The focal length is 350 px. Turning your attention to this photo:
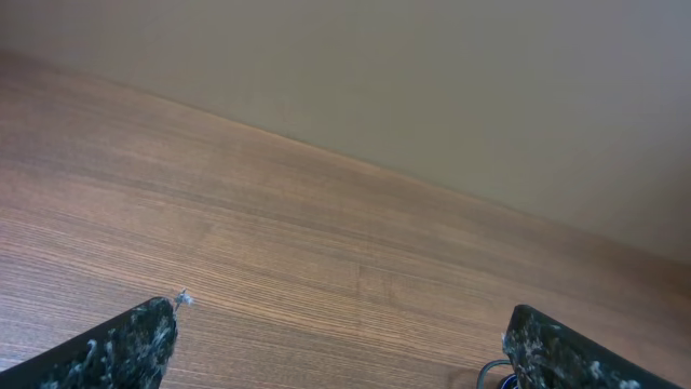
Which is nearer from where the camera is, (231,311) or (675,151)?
(231,311)

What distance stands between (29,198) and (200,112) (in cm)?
30.5

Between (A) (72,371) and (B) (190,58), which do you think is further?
(B) (190,58)

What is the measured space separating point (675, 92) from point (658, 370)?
446 mm

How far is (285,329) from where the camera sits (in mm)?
292

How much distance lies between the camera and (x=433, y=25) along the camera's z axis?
0.528 metres

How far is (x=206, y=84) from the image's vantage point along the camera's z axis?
1.890 feet

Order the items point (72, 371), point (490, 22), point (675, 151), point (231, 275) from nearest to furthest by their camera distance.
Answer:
point (72, 371) → point (231, 275) → point (490, 22) → point (675, 151)

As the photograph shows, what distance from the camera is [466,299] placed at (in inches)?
15.94

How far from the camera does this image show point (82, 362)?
0.063 metres

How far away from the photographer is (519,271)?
498mm

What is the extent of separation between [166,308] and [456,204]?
1.892ft

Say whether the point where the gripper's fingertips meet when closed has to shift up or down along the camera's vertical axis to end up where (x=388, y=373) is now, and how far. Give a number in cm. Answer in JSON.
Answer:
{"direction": "down", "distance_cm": 11.3}

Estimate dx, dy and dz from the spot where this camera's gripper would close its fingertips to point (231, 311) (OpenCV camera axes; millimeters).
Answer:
(-93, 62, 192)

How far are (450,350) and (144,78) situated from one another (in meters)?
0.599

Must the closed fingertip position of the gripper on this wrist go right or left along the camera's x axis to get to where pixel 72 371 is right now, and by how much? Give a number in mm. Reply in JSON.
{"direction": "left", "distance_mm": 47}

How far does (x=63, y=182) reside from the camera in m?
0.344

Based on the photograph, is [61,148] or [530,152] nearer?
[61,148]

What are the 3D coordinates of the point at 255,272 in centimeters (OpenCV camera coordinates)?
(-8.6, 7.3, 33.2)

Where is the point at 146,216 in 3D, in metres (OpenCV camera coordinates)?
(-0.198, 0.021, 0.345)

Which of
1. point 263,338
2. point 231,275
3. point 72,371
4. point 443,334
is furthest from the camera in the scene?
point 443,334

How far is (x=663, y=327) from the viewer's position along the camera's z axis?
50.5 centimetres

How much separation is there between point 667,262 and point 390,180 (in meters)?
0.653

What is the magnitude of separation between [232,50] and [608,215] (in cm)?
77.3

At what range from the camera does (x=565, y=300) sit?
0.473 meters

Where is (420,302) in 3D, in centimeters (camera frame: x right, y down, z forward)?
(8.0, 11.4, 37.5)

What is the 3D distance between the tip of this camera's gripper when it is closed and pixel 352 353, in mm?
222
